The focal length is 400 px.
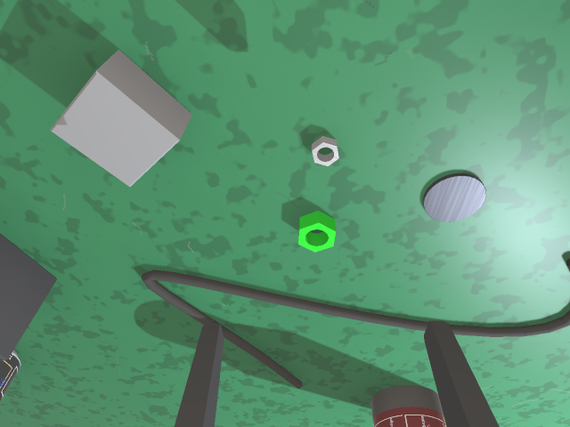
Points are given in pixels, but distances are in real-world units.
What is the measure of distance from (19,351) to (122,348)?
7.6 centimetres

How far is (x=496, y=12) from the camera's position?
0.401 ft

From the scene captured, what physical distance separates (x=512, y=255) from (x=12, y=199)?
0.777ft

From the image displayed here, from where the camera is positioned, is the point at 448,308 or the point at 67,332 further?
the point at 67,332

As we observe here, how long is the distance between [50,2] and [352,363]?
0.811 ft

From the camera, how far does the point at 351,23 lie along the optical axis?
0.414 feet

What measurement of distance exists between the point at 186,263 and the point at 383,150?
0.115 m

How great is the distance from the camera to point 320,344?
25.1 centimetres

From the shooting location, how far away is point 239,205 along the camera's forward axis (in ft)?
0.586

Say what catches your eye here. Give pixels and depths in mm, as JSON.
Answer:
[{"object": "coin", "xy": [454, 197], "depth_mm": 167}, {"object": "nut", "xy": [316, 238], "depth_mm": 184}, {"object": "block", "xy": [123, 119], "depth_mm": 130}]

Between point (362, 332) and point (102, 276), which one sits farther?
point (362, 332)

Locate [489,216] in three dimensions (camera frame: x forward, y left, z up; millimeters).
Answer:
(176, -90, -1)

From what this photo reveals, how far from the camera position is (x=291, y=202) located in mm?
176

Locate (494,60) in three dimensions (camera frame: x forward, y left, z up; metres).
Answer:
(0.132, -0.070, 0.051)

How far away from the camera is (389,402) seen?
0.276 m

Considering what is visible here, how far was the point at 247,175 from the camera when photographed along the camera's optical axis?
0.549ft

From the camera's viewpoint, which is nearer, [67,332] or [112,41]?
[112,41]

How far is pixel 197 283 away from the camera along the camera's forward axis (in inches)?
8.20
